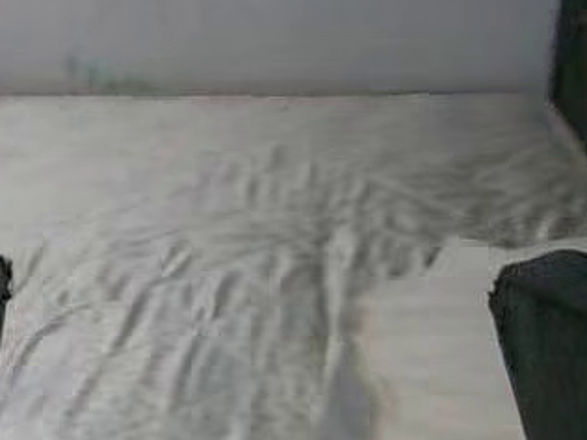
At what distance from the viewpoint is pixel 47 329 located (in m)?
0.70

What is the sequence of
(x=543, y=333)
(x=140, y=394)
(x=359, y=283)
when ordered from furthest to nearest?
(x=359, y=283) → (x=140, y=394) → (x=543, y=333)

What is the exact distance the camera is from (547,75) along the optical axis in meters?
1.31

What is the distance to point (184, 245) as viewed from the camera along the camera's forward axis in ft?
2.80

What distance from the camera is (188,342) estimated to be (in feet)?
2.25

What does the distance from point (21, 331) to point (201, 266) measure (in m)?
0.21

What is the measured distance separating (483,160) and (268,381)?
0.54 m

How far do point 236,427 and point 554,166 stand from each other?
0.63 m

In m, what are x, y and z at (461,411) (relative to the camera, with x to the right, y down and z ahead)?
(0.083, 0.095, 0.386)

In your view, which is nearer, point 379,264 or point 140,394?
point 140,394

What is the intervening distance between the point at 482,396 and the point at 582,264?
1.020 feet

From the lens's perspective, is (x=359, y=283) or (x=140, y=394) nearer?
(x=140, y=394)

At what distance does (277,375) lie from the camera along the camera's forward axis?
0.65 metres

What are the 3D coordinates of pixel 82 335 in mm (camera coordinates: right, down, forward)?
(-200, 110, 696)

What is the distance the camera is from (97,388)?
62.3 cm

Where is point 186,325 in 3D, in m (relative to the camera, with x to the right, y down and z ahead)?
(-0.102, 0.101, 0.711)

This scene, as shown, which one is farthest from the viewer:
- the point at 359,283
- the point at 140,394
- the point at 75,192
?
the point at 75,192

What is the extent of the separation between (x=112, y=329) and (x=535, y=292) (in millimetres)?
646

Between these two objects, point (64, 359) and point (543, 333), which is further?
point (64, 359)

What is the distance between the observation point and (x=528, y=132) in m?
1.14

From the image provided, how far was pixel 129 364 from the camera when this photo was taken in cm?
65.6

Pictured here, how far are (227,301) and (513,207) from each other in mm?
383

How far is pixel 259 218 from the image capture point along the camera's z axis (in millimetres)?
918
